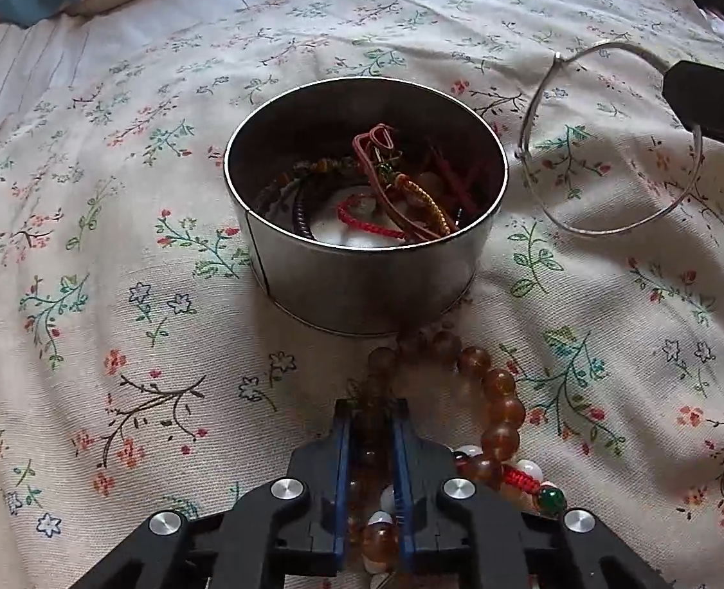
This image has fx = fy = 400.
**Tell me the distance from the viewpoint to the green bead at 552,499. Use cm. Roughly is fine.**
9cm

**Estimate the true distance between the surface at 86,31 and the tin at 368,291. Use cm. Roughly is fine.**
71cm

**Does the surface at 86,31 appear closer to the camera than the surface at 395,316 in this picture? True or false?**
false

